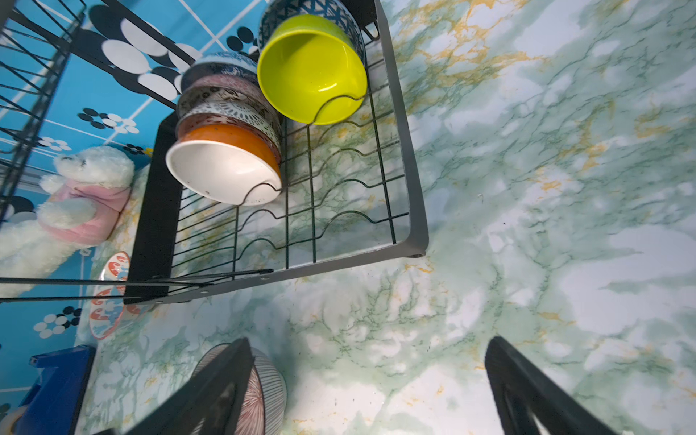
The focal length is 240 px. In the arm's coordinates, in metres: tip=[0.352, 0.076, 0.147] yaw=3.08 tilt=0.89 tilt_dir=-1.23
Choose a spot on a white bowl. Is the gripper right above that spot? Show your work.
White bowl: at (222, 171)
Spot straight below the gripper: (430, 326)
Gap right in the image ≈ -0.247 m
Gap up in the image ≈ 0.170 m
Image right, in the arm's axes = (cos(yaw), sin(yaw)) = (cos(3.08), sin(3.08)) = (-0.998, 0.062)
Image up, in the arm's axes = (-sin(yaw), cos(yaw)) = (-0.062, -0.998)
Move = gap right × image right + gap up × image up = -0.247 × (-0.998, 0.062) + 0.170 × (-0.062, -0.998) = (0.236, -0.185) m
Goal = tip + move = (0.352, 0.076) + (0.236, -0.185) = (0.588, -0.109) m
Length of the move = √(0.236² + (-0.185)²) = 0.300 m
Lined up (within 0.02 m)? 0.300 ≥ 0.02, so no
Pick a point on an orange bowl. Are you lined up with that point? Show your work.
Orange bowl: at (233, 137)
Spot straight below the gripper: (430, 326)
Gap right in the image ≈ -0.164 m
Gap up in the image ≈ 0.165 m
Image right, in the arm's axes = (cos(yaw), sin(yaw)) = (cos(3.08), sin(3.08)) = (-0.998, 0.062)
Image up, in the arm's axes = (-sin(yaw), cos(yaw)) = (-0.062, -0.998)
Move = gap right × image right + gap up × image up = -0.164 × (-0.998, 0.062) + 0.165 × (-0.062, -0.998) = (0.153, -0.175) m
Goal = tip + move = (0.352, 0.076) + (0.153, -0.175) = (0.505, -0.099) m
Length of the move = √(0.153² + (-0.175)²) = 0.232 m
Lined up (within 0.02 m)? 0.232 ≥ 0.02, so no
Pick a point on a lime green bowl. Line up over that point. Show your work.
Lime green bowl: at (312, 68)
Spot straight below the gripper: (430, 326)
Gap right in the image ≈ -0.104 m
Gap up in the image ≈ 0.262 m
Image right, in the arm's axes = (cos(yaw), sin(yaw)) = (cos(3.08), sin(3.08)) = (-0.998, 0.062)
Image up, in the arm's axes = (-sin(yaw), cos(yaw)) = (-0.062, -0.998)
Move = gap right × image right + gap up × image up = -0.104 × (-0.998, 0.062) + 0.262 × (-0.062, -0.998) = (0.088, -0.268) m
Goal = tip + move = (0.352, 0.076) + (0.088, -0.268) = (0.440, -0.192) m
Length of the move = √(0.088² + (-0.268)²) = 0.282 m
Already lined up (within 0.02 m)? 0.282 ≥ 0.02, so no
